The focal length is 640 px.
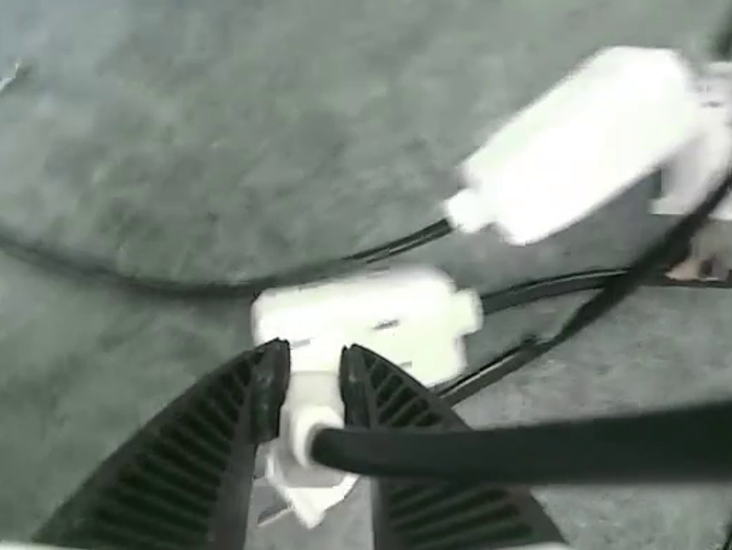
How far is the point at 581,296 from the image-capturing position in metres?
0.177

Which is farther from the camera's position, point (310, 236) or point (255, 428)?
point (310, 236)

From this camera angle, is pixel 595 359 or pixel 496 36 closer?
pixel 496 36

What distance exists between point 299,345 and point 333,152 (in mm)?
50

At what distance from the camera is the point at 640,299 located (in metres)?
0.178

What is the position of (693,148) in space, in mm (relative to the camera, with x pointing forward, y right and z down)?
(158, 81, -31)

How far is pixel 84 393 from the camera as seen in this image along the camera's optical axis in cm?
17.7

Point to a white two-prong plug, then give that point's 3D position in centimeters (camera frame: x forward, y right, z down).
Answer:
(300, 447), at (11.0, -1.1, 2.9)

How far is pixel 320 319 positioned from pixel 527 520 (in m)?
0.081

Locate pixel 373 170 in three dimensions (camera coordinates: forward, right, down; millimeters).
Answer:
(165, 2, -27)

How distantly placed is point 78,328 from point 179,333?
27 millimetres

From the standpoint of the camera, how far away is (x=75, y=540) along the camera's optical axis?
0.253 ft

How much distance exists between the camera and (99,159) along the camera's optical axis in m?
0.160

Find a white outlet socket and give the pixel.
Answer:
(367, 316)

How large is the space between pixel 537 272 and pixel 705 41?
0.071 metres

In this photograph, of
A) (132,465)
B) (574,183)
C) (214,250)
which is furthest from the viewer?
(214,250)

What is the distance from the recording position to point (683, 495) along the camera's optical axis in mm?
197

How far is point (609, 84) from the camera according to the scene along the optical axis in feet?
0.468

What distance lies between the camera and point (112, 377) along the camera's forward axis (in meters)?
0.176
